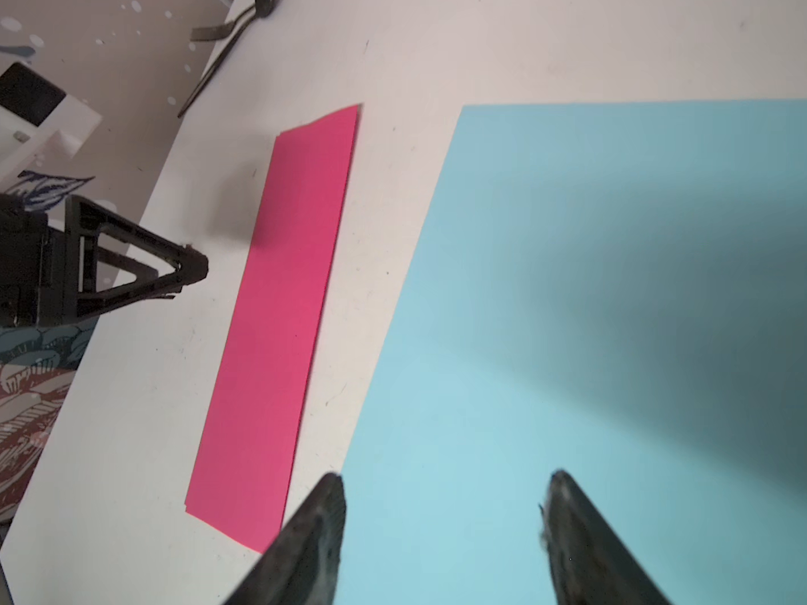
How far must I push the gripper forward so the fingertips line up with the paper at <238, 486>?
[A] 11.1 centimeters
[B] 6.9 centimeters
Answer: A
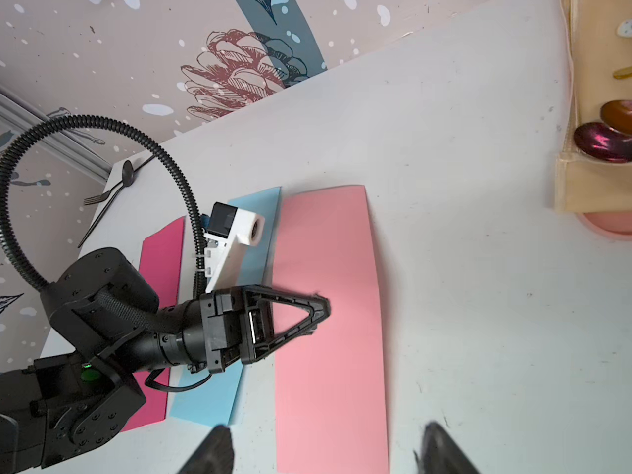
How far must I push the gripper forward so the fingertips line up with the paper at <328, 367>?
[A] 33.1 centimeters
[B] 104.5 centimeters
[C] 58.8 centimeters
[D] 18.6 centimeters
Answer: D
